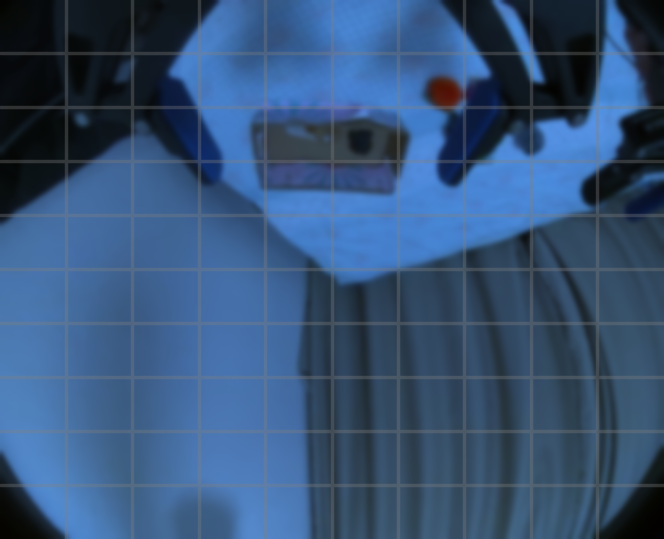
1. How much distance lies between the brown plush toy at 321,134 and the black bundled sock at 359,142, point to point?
About 9.5 cm, straight-line.
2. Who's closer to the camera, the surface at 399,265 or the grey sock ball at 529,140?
The grey sock ball at 529,140, I think.
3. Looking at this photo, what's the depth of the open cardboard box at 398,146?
Roughly 51.4 cm.
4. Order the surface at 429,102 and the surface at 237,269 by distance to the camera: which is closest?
The surface at 429,102, it seems.
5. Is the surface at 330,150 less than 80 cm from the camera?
Yep
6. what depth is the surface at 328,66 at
40.6 cm, roughly.
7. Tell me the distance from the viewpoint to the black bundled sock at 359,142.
Around 54.3 cm.
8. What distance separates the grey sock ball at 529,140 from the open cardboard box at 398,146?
Looks like 37.4 cm.
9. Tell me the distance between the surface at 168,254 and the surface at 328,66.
Roughly 59.2 cm.
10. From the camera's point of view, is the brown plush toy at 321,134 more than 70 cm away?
Nope
